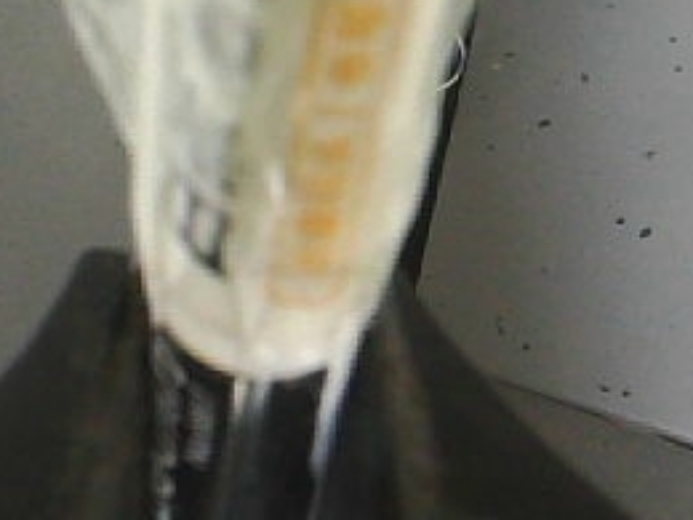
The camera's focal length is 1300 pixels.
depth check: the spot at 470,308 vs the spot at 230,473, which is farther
The spot at 470,308
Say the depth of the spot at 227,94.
7.6 centimeters
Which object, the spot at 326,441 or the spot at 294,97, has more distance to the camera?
The spot at 326,441
